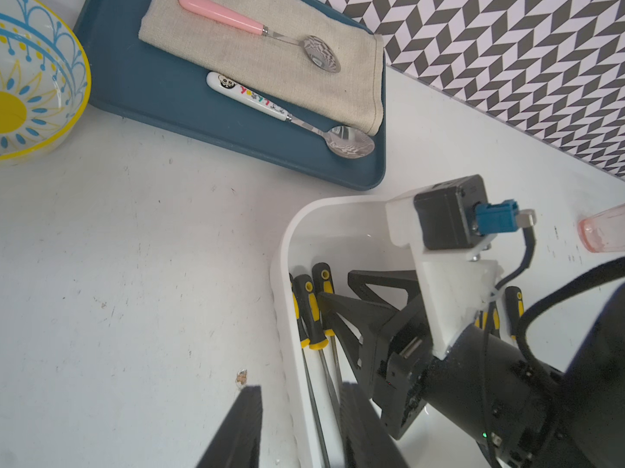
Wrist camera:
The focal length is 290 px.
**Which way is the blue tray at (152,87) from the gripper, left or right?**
left

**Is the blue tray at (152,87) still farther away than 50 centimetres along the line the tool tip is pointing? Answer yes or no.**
no

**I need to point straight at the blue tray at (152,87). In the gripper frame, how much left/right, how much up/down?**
left: 12.4 centimetres / up: 7.1 centimetres

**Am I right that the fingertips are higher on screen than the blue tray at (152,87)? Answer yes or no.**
no

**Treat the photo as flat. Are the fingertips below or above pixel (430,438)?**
above

